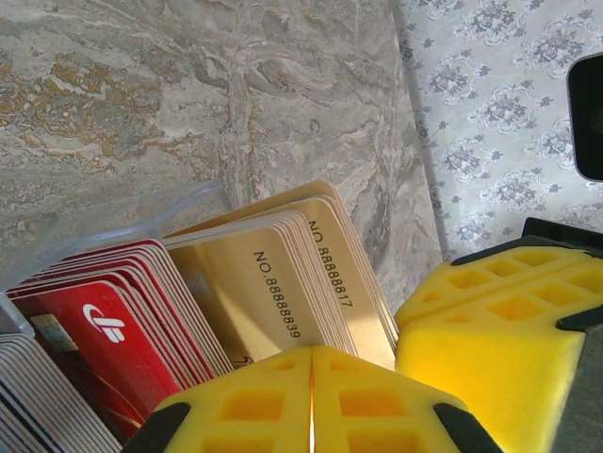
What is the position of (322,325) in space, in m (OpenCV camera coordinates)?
(0.004, 0.023, 0.087)

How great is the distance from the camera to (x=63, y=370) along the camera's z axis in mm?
92

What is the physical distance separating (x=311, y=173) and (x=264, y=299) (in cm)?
21.4

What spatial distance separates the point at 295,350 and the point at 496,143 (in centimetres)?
53.0

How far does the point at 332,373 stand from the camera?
0.074 meters

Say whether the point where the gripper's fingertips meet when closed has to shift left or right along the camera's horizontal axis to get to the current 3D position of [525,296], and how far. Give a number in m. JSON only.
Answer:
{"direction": "right", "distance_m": 0.056}

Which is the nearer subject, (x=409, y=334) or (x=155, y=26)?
(x=409, y=334)

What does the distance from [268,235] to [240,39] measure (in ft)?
0.671

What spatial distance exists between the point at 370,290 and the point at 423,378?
26mm

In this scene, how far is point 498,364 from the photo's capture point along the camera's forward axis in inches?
3.28

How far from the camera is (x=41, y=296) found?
0.083m

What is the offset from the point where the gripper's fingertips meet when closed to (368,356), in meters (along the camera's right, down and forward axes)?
(0.015, 0.000, 0.006)

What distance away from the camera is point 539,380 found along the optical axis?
0.261ft

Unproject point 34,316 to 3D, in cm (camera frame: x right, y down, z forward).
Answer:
(-6.4, 2.1, 8.6)

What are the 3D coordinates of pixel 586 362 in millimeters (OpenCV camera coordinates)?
(60, 29, 79)

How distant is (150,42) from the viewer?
18.8cm

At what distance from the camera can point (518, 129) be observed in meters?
0.495

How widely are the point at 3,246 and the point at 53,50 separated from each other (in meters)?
0.083

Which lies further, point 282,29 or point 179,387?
point 282,29

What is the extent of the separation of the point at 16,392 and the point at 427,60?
578 mm

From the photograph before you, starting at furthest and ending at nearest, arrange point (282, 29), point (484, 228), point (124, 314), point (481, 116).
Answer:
1. point (484, 228)
2. point (481, 116)
3. point (282, 29)
4. point (124, 314)

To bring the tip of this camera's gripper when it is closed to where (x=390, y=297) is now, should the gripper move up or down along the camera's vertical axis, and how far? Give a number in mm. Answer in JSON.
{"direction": "down", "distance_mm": 41}

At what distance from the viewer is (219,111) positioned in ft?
0.730

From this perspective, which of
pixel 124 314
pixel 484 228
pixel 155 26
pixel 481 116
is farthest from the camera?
pixel 484 228

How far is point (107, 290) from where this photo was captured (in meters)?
0.075

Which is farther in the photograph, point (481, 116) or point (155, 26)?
point (481, 116)

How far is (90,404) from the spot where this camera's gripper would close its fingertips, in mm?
57
